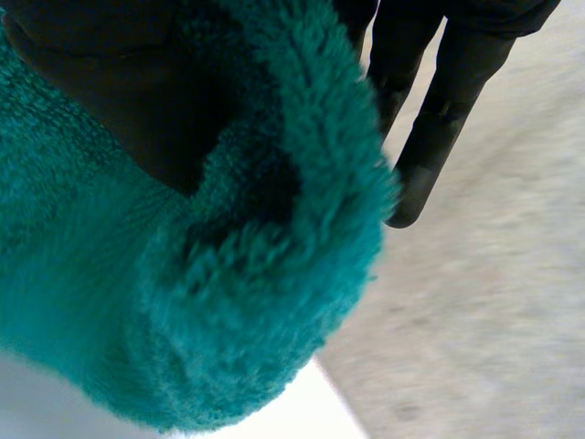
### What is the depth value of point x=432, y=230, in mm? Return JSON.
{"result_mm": 554}

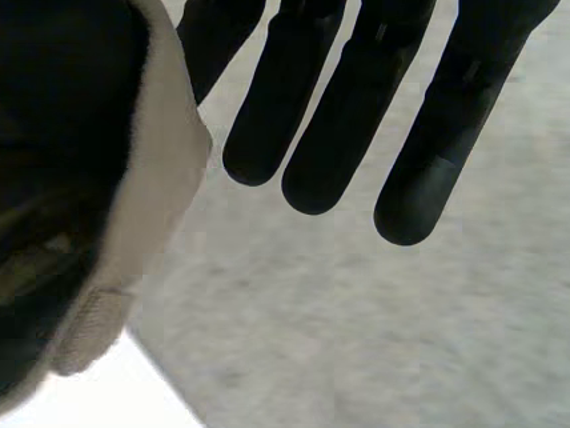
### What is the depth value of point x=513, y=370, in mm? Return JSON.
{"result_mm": 608}

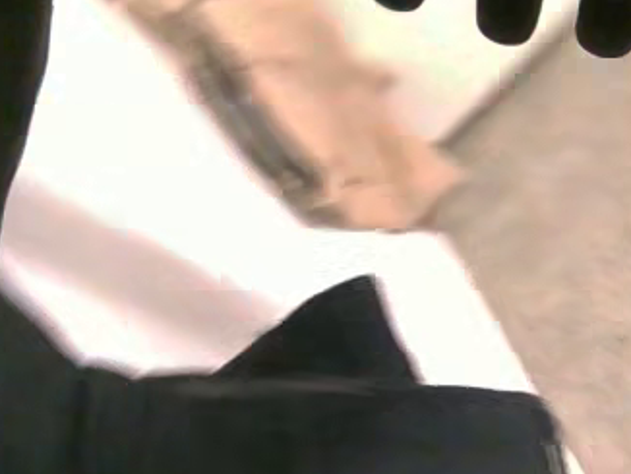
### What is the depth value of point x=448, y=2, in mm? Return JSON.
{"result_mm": 869}

